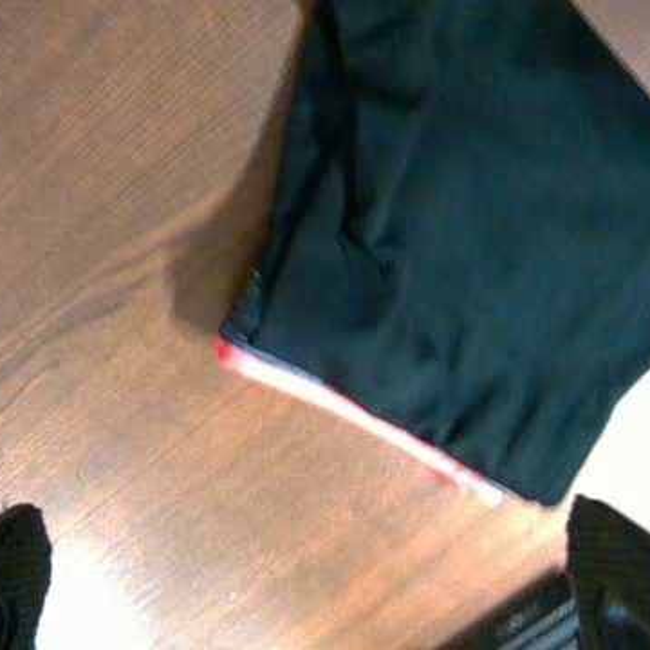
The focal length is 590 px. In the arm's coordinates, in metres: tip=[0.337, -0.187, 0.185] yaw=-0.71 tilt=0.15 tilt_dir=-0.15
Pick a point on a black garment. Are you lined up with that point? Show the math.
Black garment: pixel (513, 241)
Going straight down, the gripper lands at: (236, 256)
Gap right in the picture: about 0.124 m
Gap up in the picture: about 0.010 m
Picture right, in the arm's axes = (cos(yaw), sin(yaw)) = (cos(-0.71), sin(-0.71)) = (0.758, -0.652)
Picture up, in the arm's axes = (-sin(yaw), cos(yaw)) = (0.652, 0.758)
Move = gap right * picture right + gap up * picture up = 0.124 * (0.758, -0.652) + 0.010 * (0.652, 0.758) = (0.101, -0.073) m
Target = tip + move = (0.337, -0.187) + (0.101, -0.073) = (0.438, -0.260) m
Distance to move = sqrt(0.101^2 + (-0.073)^2) = 0.125 m
Lined up (within 0.02 m)? 0.125 >= 0.02, so no
